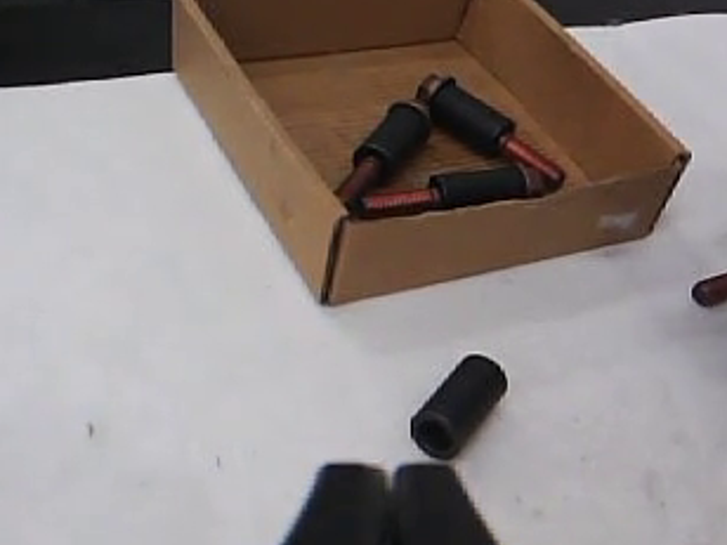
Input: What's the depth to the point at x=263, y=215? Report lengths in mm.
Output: That's 427 mm.
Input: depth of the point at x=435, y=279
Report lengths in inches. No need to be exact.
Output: Roughly 16 in from the viewpoint.
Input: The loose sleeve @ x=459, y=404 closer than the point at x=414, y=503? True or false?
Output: False
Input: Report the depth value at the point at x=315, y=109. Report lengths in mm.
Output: Somewhere near 487 mm.
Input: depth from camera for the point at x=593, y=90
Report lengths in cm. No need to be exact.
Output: Depth: 48 cm.
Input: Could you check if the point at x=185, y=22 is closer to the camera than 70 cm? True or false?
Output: True
